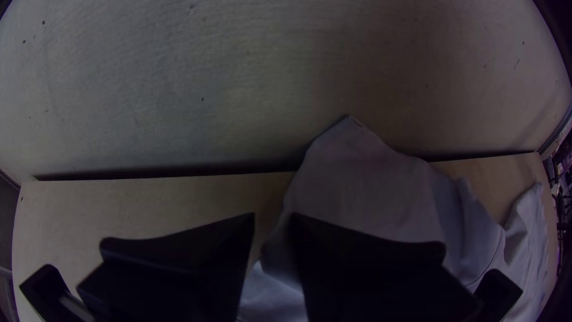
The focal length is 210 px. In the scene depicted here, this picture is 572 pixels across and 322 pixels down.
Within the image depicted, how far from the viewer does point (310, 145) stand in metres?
0.135

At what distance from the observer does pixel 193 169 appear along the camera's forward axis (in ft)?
0.532

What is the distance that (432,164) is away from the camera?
15.8 cm

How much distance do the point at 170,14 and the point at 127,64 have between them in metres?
0.037

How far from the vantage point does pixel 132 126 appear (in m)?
0.115

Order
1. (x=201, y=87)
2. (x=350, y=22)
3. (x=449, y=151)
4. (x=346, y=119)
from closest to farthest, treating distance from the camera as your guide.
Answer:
(x=350, y=22)
(x=201, y=87)
(x=346, y=119)
(x=449, y=151)

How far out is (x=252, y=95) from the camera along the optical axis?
0.107 m

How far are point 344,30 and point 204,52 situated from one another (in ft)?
0.212

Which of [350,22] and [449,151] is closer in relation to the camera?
[350,22]

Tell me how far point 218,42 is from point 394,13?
0.084 meters

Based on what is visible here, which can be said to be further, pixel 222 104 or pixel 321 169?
pixel 321 169

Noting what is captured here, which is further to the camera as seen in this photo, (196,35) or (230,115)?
(230,115)

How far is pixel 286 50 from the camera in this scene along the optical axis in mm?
85

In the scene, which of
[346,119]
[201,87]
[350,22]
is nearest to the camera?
[350,22]

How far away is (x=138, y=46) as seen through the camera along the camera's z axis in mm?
71

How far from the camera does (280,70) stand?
0.095m

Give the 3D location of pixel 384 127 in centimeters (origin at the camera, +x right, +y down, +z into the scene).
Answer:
(8.0, -2.6, 13.2)

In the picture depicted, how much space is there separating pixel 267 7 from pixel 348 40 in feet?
0.131

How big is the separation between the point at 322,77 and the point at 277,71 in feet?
0.078

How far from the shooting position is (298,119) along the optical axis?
124 mm

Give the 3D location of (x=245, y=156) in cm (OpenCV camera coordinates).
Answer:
(-2.1, -0.5, 15.3)

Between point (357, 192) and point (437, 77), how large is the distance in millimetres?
97

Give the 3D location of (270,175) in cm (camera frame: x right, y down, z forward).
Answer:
(-0.2, 0.8, 14.4)
